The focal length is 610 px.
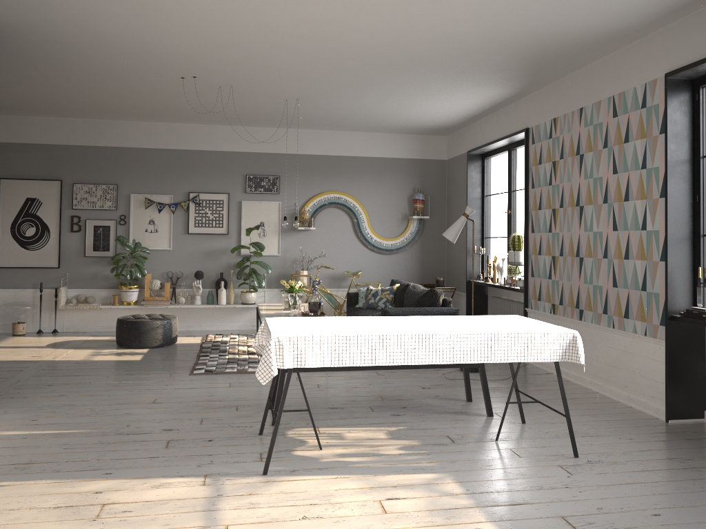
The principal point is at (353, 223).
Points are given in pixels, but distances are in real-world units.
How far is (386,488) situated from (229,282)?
605 cm

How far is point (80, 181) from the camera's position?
8606mm

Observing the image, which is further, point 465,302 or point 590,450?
point 465,302

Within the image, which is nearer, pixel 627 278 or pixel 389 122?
pixel 627 278

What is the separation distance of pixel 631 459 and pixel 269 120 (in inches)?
248

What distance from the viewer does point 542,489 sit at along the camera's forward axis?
3262mm

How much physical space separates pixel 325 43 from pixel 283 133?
403 cm

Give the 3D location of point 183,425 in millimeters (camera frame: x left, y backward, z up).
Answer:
(1200, -4307, -1431)

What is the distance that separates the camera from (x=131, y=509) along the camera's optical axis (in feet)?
9.69

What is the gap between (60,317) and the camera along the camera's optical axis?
850 cm

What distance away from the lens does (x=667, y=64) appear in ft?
15.3

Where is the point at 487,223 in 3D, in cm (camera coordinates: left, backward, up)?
(-190, -859, -1)

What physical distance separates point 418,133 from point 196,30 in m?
5.03

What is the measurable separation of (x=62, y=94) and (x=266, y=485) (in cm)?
569

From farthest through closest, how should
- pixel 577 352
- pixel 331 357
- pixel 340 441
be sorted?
pixel 340 441 → pixel 577 352 → pixel 331 357

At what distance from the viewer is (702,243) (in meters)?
4.55

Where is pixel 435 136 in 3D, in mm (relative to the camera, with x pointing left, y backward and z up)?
(-1295, -9585, 1355)

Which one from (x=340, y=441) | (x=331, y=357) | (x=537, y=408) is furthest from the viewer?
(x=537, y=408)

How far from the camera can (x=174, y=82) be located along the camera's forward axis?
655 centimetres

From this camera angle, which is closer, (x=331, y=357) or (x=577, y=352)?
(x=331, y=357)

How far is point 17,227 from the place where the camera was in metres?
8.42

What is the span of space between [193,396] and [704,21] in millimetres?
4837

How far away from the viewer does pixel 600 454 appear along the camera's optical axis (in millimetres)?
3825
